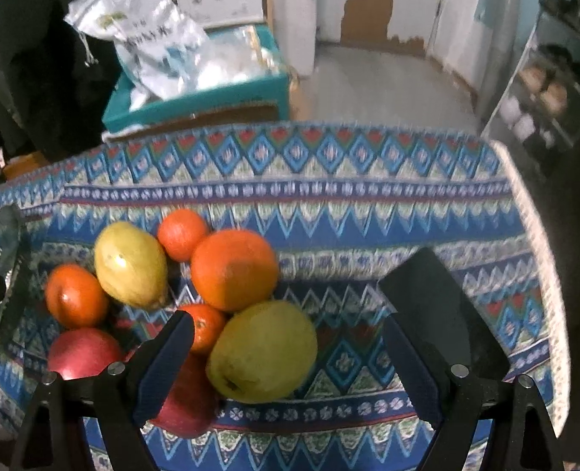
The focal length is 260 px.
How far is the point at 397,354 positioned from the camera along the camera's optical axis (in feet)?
0.302

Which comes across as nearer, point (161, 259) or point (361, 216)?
point (161, 259)

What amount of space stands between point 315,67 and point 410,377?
1320 mm

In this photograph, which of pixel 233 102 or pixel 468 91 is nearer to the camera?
pixel 233 102

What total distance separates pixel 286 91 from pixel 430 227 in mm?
337

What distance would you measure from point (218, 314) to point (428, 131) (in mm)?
311

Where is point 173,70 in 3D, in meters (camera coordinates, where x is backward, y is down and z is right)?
(-0.398, -0.321, -0.222)

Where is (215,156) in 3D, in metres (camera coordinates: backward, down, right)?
(-0.270, -0.086, -0.081)

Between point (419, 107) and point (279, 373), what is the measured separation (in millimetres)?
1185

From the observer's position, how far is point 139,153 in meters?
0.271

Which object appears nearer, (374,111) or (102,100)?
(102,100)

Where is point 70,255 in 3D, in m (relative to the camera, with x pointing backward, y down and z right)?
(-0.210, 0.018, -0.237)

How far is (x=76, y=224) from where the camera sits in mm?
226

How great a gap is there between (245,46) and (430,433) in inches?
21.86

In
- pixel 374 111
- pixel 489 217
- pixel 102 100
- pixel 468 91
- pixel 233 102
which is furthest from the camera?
pixel 468 91

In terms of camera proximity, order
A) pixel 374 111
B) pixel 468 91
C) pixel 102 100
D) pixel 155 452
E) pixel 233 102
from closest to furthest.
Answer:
pixel 155 452, pixel 233 102, pixel 102 100, pixel 374 111, pixel 468 91

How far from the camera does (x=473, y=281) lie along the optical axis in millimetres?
214

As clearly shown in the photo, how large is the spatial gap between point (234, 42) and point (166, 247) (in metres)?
0.371

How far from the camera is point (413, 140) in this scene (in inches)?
10.78

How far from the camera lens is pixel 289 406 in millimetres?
172

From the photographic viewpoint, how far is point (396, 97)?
97.2 cm

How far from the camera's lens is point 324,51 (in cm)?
117.7

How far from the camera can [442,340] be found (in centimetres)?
18.7
